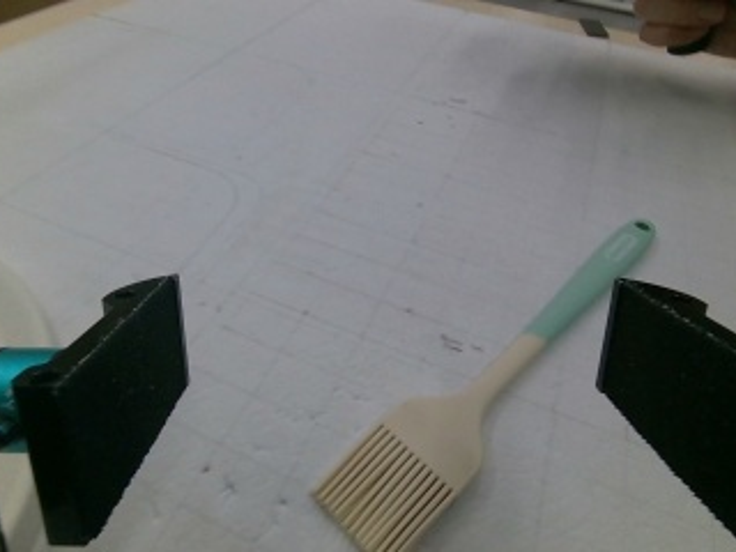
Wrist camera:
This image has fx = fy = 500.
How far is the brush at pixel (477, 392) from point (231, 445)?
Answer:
I'd say 8.4 cm.
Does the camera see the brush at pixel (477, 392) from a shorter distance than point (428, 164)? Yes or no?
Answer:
Yes
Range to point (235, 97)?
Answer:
32.9 cm.
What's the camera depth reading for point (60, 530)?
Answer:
That's 6.3 cm.
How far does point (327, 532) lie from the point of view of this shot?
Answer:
13.6 cm, roughly.
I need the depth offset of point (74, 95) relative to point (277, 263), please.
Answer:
Around 9.5 cm deeper.
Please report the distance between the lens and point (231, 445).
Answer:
About 15.1 cm.
